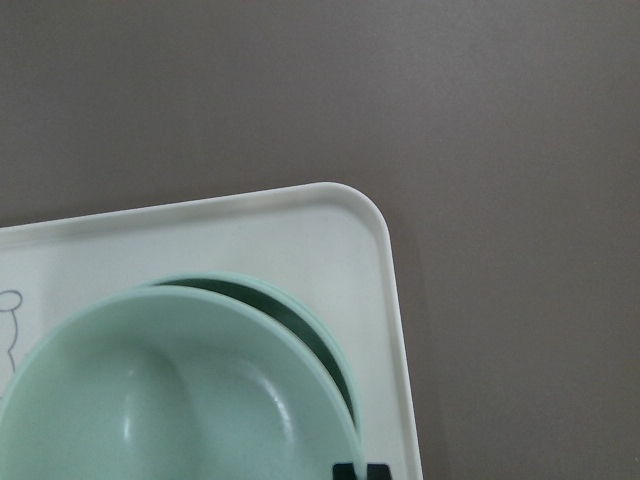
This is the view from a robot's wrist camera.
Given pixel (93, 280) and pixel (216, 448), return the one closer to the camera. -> pixel (216, 448)
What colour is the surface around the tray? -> Brownish grey
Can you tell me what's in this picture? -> Two pale green bowls, one nested in the other, sit on a white tray with a rounded corner and a bit of line drawing, on a plain dark surface.
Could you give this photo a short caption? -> Stacked bowls on a tray
